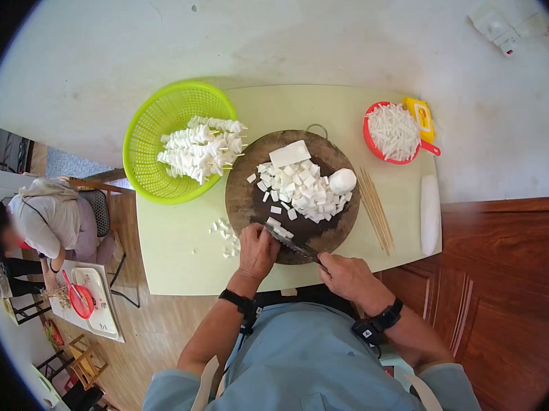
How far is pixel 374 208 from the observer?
1.810 feet

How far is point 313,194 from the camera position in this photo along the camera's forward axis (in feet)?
1.526

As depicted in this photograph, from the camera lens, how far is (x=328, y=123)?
550 millimetres

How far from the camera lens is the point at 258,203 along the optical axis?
0.499 m

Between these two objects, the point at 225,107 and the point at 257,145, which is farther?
the point at 257,145

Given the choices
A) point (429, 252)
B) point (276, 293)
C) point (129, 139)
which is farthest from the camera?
point (276, 293)

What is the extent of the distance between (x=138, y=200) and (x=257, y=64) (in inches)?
19.25

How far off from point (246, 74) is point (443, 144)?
652 millimetres

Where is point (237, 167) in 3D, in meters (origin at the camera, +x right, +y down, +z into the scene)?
(-0.090, -0.091, 0.503)

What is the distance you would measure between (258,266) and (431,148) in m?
0.587

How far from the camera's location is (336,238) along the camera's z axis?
51.2 centimetres

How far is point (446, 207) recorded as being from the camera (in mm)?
536

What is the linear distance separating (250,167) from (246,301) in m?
0.304

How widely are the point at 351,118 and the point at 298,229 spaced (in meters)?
0.360

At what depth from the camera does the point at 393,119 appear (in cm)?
44.3

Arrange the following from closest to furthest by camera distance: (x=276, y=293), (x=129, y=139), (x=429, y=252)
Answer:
1. (x=129, y=139)
2. (x=429, y=252)
3. (x=276, y=293)

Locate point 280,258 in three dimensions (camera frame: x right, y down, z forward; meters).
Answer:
(0.013, 0.128, 0.497)

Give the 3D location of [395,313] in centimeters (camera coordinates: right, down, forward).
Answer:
(21.4, 19.7, 30.0)

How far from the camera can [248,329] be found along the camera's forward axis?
41.1 centimetres

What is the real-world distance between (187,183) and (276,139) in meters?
0.259

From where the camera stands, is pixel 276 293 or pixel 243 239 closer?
pixel 243 239

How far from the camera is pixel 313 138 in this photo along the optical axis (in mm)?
519

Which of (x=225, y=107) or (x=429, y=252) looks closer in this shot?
(x=225, y=107)
